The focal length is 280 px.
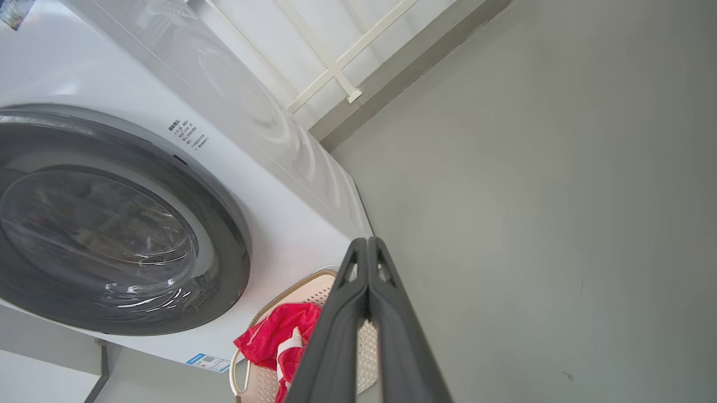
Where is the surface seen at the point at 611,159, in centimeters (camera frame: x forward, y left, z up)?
(49.2, -47.2, 11.9)

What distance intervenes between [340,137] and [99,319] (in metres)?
1.059

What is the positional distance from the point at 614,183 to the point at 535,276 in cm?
21.7

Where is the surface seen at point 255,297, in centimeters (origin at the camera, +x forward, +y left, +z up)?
(64.5, 23.8, -17.4)

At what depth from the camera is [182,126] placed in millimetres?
398

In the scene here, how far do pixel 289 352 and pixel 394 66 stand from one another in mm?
1249

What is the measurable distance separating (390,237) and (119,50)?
0.620m

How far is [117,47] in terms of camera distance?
1.078ft

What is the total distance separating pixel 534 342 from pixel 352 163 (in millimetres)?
882

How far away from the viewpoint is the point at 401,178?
862mm

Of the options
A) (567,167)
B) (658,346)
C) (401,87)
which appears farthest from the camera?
(401,87)

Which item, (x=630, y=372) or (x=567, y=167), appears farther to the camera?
(x=567, y=167)

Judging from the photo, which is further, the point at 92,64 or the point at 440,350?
the point at 440,350

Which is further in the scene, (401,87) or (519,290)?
(401,87)

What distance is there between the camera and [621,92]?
55.2 cm

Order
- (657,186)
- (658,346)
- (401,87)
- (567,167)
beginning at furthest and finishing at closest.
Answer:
(401,87)
(567,167)
(657,186)
(658,346)

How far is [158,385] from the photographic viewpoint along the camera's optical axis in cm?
110.1

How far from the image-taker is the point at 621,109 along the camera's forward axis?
53.1 centimetres

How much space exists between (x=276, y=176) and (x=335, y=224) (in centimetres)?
15.7

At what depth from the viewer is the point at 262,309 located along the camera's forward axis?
66.3 centimetres

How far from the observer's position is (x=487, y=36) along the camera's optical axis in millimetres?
1036

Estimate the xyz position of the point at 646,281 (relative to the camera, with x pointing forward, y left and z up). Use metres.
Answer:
(0.369, -0.410, -0.082)

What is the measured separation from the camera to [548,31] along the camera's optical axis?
815mm
